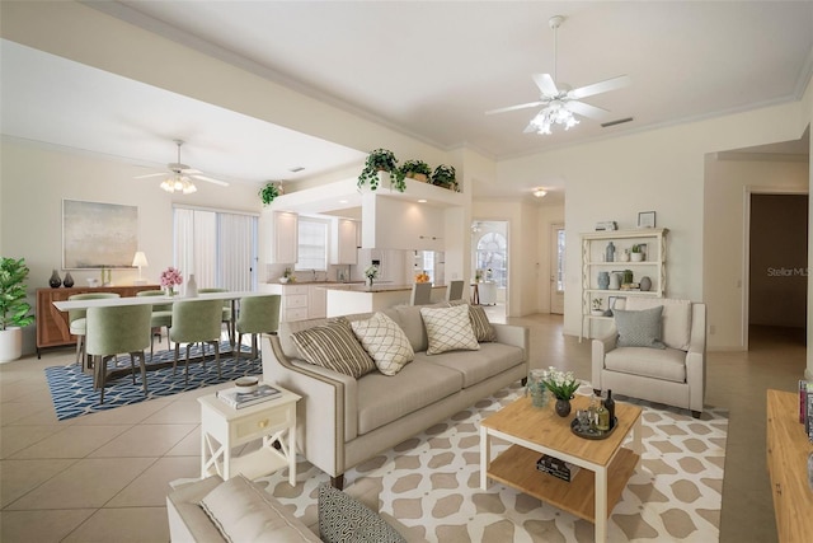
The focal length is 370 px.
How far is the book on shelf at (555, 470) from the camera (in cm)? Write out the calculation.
Edge pixels: (537, 460), (575, 475)
Actual size: about 22.8 cm
Size in pixels = sqrt((575 - 537)^2 + (475 - 460)^2) = 41 px
Distance = focal length * actual size / size in pixels = 370 * 22.8 / 41 = 205.8 cm
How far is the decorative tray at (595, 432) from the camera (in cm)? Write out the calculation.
Edge pixels: (570, 423), (614, 431)
Actual size: about 23.5 cm
Size in pixels = sqrt((614 - 570)^2 + (431 - 423)^2) = 45 px
Distance = focal length * actual size / size in pixels = 370 * 23.5 / 45 = 193.2 cm
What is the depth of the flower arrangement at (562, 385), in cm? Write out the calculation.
Edge pixels: (544, 383), (580, 383)
Actual size: about 21.6 cm
Size in pixels = 580 - 544 = 36 px
Distance = focal length * actual size / size in pixels = 370 * 21.6 / 36 = 222.0 cm
